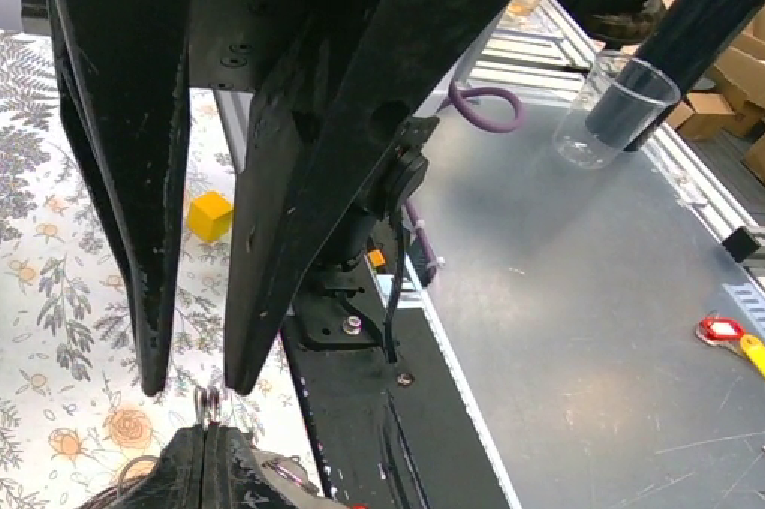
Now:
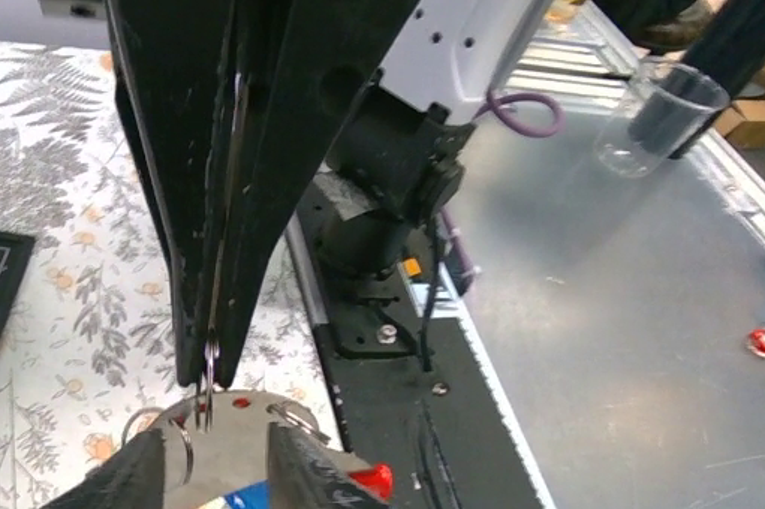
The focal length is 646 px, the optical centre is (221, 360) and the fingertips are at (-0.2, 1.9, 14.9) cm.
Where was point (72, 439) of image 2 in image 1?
[37, 435]
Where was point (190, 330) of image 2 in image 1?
[155, 341]
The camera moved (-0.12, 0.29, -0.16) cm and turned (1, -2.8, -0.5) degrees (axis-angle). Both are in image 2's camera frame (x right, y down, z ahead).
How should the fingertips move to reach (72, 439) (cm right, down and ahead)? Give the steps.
Match in image 1: (37, 435)
Lens distortion: small
Without the rotation = (37, 435) rotated by (-1, 2.8, 0.5) degrees = (70, 444)
Parallax in y = 444 − 439 = 5 px, too small to triangulate
Depth by eye ≈ 38.3 cm
Right of the camera = (x − centre x) × depth ÷ focal length = (72 − 221) × 38.3 ÷ 646 = -8.8 cm
Down from the camera = (y − centre y) × depth ÷ focal length = (439 − 360) × 38.3 ÷ 646 = 4.7 cm
From the fingertips = (right, down, depth) − fingertips = (-8.8, 4.7, 38.3) − (-0.2, 1.9, 14.9) = (-8.6, 2.8, 23.4) cm
Would closing now pinch that exact spot? no
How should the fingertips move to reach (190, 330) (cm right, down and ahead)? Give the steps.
Match in image 1: (155, 341)
Lens distortion: too large to triangulate
Depth by eye ≈ 14.2 cm
Right of the camera = (x − centre x) × depth ÷ focal length = (190 − 221) × 14.2 ÷ 646 = -0.7 cm
Down from the camera = (y − centre y) × depth ÷ focal length = (330 − 360) × 14.2 ÷ 646 = -0.7 cm
From the fingertips = (right, down, depth) − fingertips = (-0.7, -0.7, 14.2) − (-0.2, 1.9, 14.9) = (-0.5, -2.6, -0.7) cm
Would closing now pinch that exact spot? no
